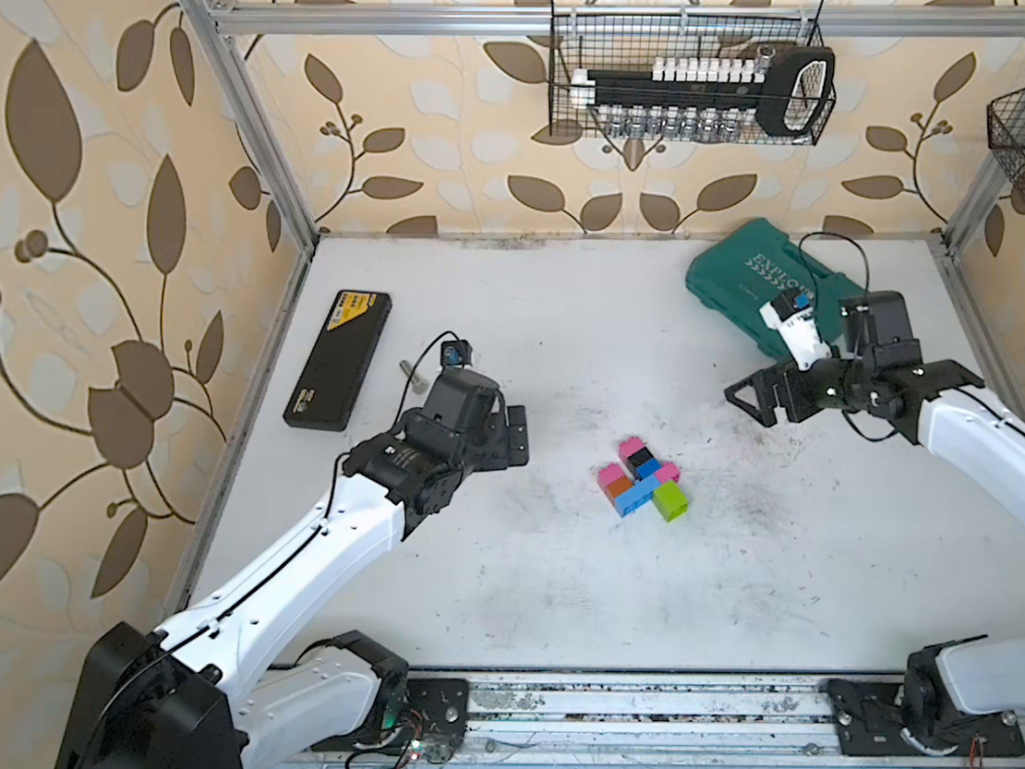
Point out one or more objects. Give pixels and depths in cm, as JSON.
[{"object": "black socket holder tool", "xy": [788, 91], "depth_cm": 84.9}]
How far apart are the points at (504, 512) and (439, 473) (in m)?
0.337
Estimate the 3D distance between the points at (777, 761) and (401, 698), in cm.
40.6
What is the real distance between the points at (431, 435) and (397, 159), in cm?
64.1
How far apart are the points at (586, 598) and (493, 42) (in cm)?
76.8
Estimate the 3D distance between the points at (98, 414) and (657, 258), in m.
0.835
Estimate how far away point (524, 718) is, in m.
0.765
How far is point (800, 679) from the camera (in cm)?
78.1
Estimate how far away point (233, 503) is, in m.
0.938
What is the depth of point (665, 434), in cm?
98.3
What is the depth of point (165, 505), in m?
0.880
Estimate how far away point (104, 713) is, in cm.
38.9
